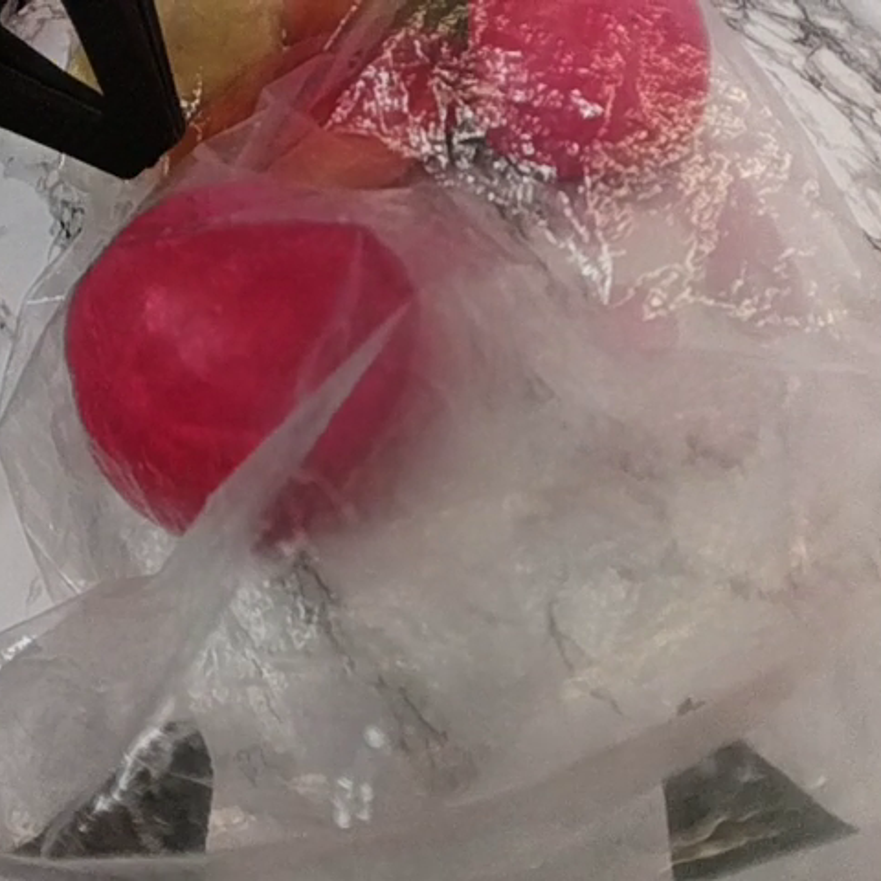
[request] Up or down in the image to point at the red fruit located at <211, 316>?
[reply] I'd say up.
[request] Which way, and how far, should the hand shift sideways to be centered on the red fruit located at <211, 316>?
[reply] Approximately 40 mm to the left.
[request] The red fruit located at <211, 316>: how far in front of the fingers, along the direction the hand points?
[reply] 43 mm or so.
